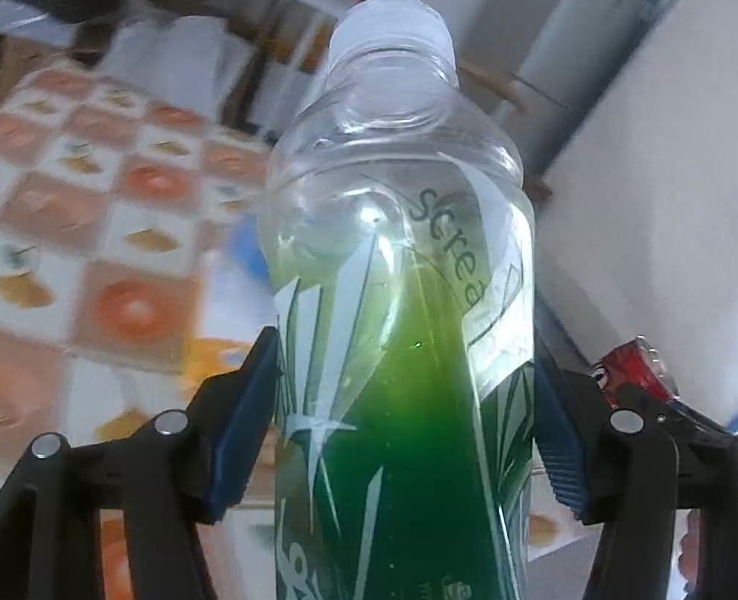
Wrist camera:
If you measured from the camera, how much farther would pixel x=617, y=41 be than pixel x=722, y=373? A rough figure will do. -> 55 cm
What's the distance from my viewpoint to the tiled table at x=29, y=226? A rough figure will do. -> 30 cm
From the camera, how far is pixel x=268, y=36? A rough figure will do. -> 150 cm
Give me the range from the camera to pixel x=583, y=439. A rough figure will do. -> 8 cm
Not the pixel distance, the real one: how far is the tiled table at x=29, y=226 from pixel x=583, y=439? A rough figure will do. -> 40 cm
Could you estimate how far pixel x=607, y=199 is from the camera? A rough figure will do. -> 169 cm
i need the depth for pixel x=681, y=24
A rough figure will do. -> 143 cm
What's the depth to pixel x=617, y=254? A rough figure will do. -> 161 cm
